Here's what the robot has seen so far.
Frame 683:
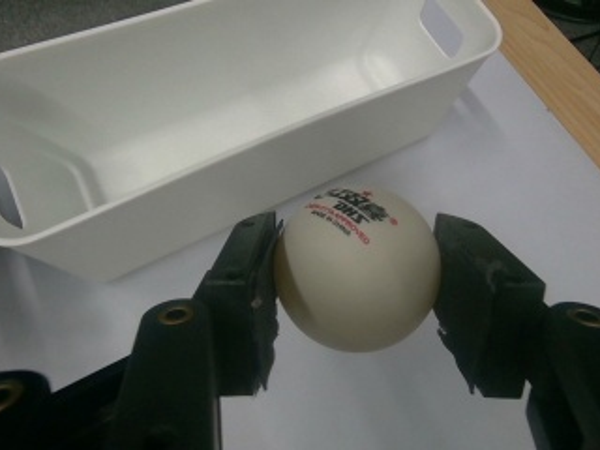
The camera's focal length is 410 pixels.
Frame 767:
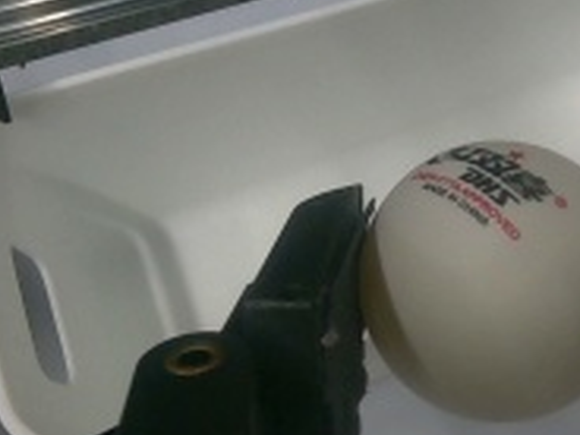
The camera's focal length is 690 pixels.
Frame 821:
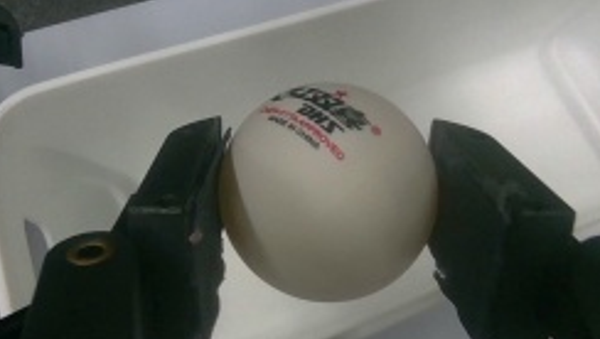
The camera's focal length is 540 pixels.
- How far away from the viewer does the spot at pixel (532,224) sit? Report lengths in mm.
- 73 millimeters
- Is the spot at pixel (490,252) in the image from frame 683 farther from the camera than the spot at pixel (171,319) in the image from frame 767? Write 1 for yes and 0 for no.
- 0
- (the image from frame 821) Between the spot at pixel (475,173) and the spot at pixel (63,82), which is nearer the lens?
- The spot at pixel (475,173)
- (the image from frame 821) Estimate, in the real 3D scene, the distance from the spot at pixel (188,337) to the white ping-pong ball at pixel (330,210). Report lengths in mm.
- 28 millimeters
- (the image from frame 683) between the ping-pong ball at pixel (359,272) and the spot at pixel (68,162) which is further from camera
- The spot at pixel (68,162)
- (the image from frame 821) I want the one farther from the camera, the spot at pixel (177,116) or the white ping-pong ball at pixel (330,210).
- The spot at pixel (177,116)
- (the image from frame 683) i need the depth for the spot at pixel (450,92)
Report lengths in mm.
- 243 millimeters
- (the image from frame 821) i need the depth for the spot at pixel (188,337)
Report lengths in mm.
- 80 millimeters
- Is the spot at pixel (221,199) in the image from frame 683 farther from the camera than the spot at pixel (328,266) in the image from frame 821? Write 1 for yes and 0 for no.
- 1
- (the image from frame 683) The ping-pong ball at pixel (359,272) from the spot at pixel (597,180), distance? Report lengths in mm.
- 313 millimeters
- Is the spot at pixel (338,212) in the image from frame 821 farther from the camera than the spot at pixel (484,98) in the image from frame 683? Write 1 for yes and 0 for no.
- 0
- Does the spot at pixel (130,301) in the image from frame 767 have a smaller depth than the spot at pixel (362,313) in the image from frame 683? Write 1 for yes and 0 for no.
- 0
